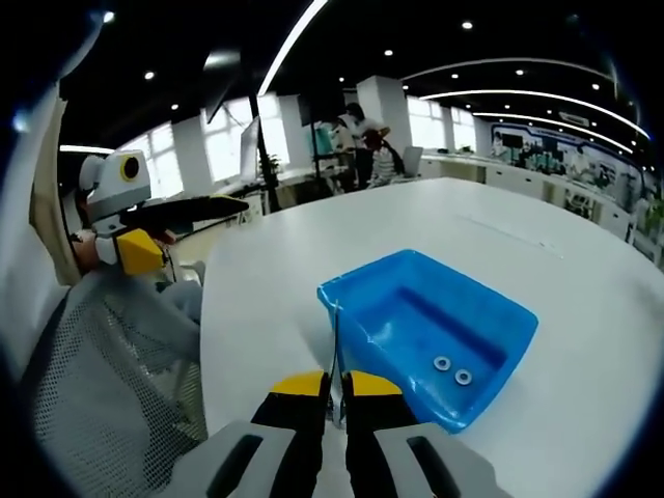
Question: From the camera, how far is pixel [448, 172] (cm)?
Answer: Close to 269.0 centimeters.

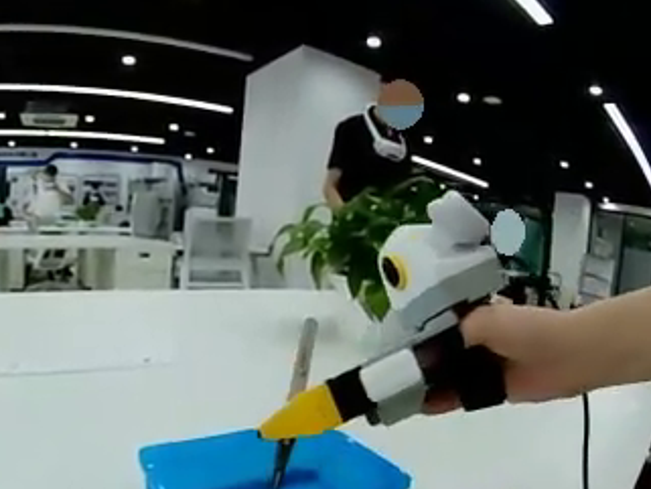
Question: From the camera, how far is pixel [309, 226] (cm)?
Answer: Close to 87.1 centimeters.

